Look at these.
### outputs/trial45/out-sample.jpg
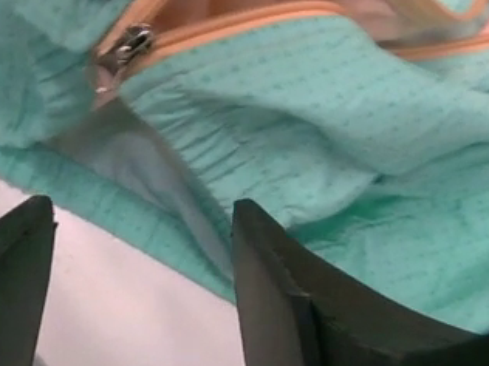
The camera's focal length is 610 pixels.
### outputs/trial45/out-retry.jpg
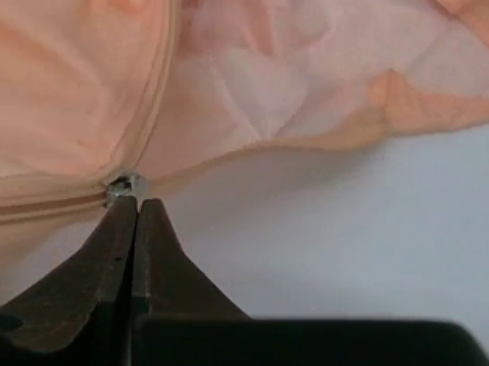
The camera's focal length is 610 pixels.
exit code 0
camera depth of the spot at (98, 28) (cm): 26.9
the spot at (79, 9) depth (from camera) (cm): 27.4
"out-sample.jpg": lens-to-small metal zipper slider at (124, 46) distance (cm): 18.0
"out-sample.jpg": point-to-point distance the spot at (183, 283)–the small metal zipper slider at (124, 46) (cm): 14.1
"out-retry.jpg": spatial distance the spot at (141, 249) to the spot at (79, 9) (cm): 20.0
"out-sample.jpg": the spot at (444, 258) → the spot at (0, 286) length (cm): 25.0
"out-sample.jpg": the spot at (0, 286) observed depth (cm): 10.0
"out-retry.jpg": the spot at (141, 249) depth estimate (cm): 10.6
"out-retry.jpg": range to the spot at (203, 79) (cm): 30.1
